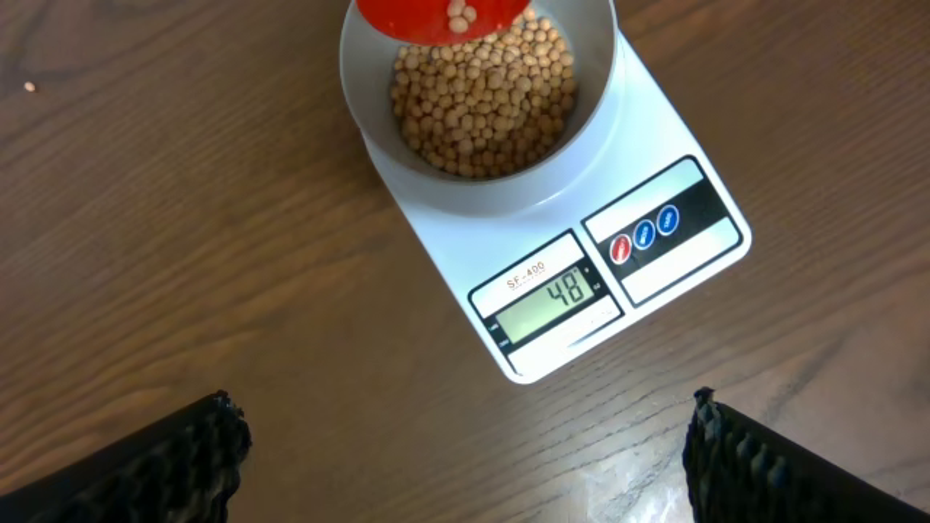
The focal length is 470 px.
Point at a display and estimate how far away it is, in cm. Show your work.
Position in the image: (567, 291)
Opposite edges: (505, 330), (585, 280)
Apparent size = √((585 − 505)² + (330 − 280)²) = 94 px
Physical size ≈ 5.1 cm
Depth = focal length × physical size ÷ apparent size = 470 × 5.1 ÷ 94 = 25.5 cm
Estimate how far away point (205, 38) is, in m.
0.312
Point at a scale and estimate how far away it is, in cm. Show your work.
Position in the image: (563, 260)
Opposite edges: (431, 255), (673, 108)
Apparent size = √((673 − 431)² + (255 − 108)²) = 283 px
Physical size ≈ 15.0 cm
Depth = focal length × physical size ÷ apparent size = 470 × 15.0 ÷ 283 = 24.9 cm
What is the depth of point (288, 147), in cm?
30.0
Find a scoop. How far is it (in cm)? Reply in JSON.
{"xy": [417, 22], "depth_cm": 17.9}
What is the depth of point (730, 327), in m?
0.259
